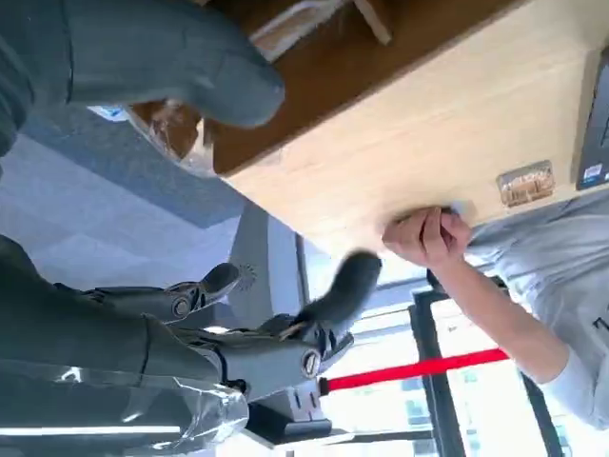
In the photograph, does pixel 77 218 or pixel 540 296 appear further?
pixel 77 218

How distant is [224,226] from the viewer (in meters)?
2.137

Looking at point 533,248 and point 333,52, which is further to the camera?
point 533,248

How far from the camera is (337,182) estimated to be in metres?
0.473

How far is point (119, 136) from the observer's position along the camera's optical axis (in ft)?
4.709

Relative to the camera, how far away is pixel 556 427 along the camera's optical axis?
113.50 inches

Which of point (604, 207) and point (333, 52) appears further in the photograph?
point (604, 207)

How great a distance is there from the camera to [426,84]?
13.65 inches

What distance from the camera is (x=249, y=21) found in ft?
0.513

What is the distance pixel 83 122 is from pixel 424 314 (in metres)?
2.988

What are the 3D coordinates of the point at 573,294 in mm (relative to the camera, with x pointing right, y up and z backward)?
(540, -134, -859)

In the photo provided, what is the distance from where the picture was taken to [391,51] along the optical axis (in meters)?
0.147

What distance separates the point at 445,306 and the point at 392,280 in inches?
22.89

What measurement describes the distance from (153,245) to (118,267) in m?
0.406

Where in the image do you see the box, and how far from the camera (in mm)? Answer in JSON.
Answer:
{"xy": [303, 86], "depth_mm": 169}

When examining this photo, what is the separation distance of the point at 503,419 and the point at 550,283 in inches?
103.58

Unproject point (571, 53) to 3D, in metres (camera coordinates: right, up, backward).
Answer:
(0.209, 0.137, -0.336)

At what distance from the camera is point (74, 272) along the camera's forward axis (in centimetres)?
248.4
